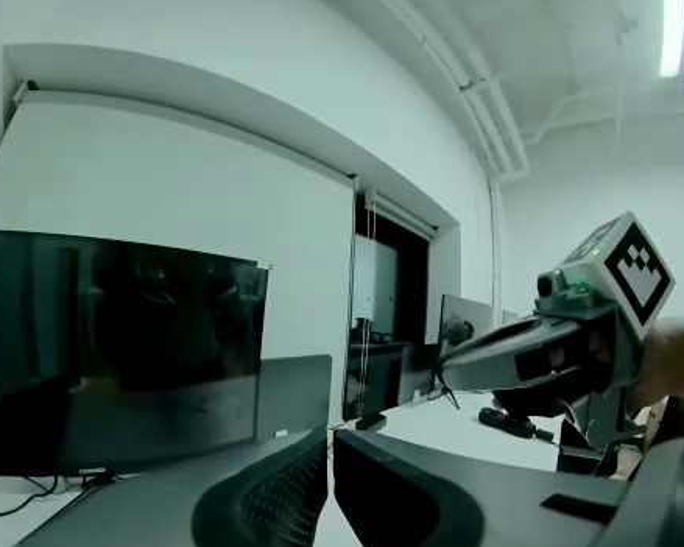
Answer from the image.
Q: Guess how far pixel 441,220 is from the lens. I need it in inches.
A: 63.8 inches
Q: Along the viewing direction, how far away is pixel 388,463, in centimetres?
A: 6.4 centimetres
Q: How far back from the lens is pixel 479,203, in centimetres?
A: 219.9 centimetres
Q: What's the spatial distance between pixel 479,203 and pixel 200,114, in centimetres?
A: 237.8 centimetres
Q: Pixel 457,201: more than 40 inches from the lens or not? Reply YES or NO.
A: YES
